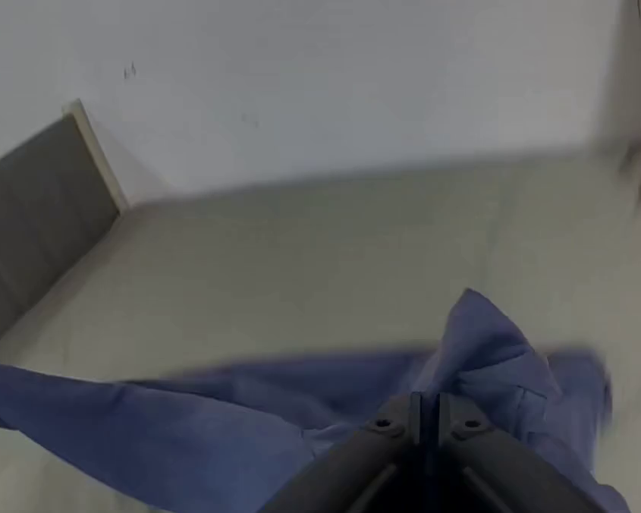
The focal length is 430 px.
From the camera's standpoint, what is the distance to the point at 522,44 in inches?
28.25

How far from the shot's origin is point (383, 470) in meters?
0.079

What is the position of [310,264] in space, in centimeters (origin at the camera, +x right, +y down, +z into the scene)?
(-1.7, 1.3, 72.4)

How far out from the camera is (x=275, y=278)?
72.5 cm

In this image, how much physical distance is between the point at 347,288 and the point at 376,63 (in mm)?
508

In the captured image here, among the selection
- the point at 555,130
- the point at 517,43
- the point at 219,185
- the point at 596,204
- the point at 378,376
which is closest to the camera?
the point at 378,376

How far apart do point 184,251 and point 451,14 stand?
740mm

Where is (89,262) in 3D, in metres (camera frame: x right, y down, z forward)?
(-0.615, 0.025, 1.064)

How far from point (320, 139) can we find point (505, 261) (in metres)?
0.591

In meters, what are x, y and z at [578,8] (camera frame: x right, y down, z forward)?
(0.476, -0.481, 0.630)

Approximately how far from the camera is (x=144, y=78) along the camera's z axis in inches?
42.56

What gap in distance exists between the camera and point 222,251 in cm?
86.5

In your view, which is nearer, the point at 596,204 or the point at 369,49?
the point at 596,204

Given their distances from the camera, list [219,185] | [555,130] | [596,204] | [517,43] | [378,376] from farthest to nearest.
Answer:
[219,185] > [555,130] > [517,43] > [596,204] > [378,376]

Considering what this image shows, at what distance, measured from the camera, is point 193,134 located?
1.137m

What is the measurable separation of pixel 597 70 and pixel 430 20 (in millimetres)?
362

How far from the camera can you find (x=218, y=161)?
1.162 m

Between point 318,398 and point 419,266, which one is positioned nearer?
point 318,398

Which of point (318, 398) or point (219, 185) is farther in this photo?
point (219, 185)

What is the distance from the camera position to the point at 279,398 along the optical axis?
48.0 cm

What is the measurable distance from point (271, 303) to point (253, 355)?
0.355 ft

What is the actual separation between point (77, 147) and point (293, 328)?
1.022 metres

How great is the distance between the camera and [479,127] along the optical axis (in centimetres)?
86.0
